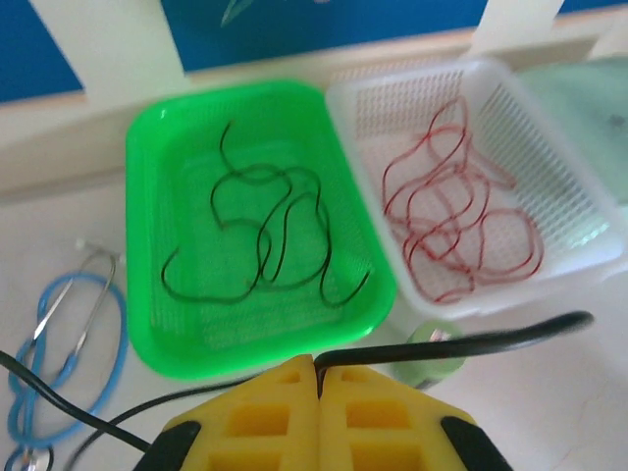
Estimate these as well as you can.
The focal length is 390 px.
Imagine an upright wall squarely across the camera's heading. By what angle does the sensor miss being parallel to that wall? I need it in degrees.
60°.
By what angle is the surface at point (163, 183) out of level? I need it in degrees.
80°.
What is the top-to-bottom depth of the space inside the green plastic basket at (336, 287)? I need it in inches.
3.6 inches.
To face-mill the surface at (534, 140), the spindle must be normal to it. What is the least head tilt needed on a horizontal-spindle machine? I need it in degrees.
12°.
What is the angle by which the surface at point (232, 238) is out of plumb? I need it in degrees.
89°.
